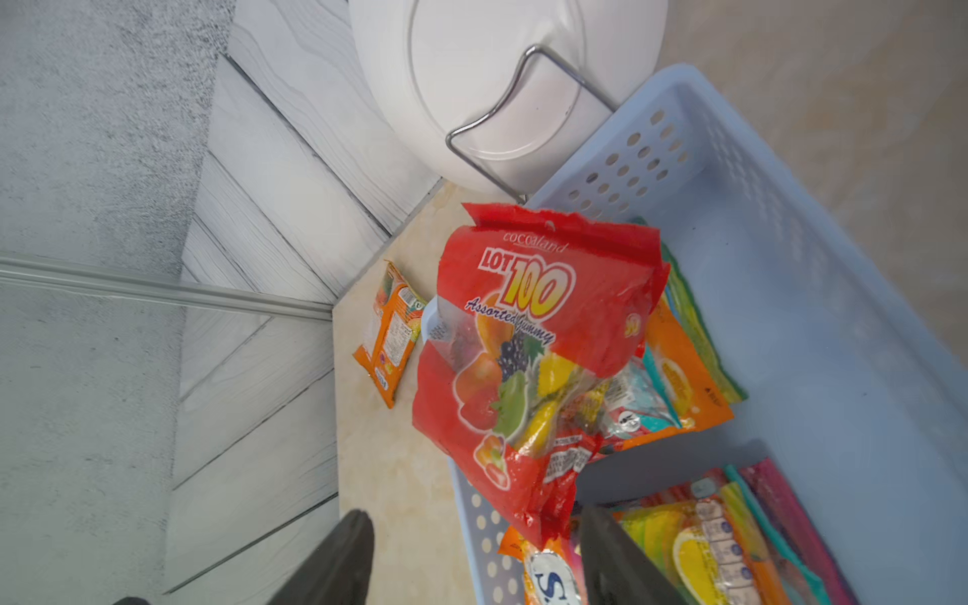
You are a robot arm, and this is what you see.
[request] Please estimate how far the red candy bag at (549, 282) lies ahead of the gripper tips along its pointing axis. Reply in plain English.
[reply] About 0.096 meters, forward only.
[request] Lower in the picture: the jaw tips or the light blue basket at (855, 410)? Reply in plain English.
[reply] The jaw tips are lower in the picture.
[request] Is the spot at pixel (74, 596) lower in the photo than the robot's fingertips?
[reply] Yes.
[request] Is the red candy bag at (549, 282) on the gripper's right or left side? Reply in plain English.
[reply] The red candy bag at (549, 282)? right.
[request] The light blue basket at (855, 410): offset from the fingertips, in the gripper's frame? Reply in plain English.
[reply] You'd move 0.187 meters right, 0.023 meters down and 0.071 meters forward.
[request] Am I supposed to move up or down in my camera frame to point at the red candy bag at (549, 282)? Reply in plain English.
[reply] Needs to go up.
